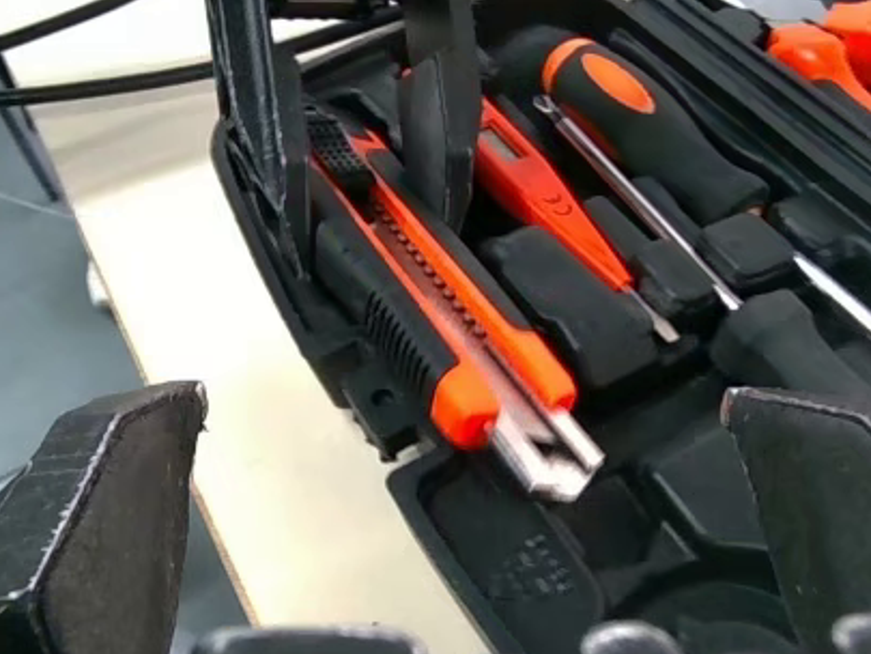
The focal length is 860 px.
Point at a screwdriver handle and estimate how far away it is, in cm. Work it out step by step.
Location: (650, 136)
Endpoints: (622, 164), (680, 103)
Size in the image = sqrt((680 - 622)^2 + (164 - 103)^2) = 84 px
True size: about 2.4 cm
Depth = focal length * true size / size in the image = 860 * 2.4 / 84 = 24.6 cm
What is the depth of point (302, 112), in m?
0.205
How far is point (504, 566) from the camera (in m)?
0.173
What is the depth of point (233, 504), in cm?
20.7
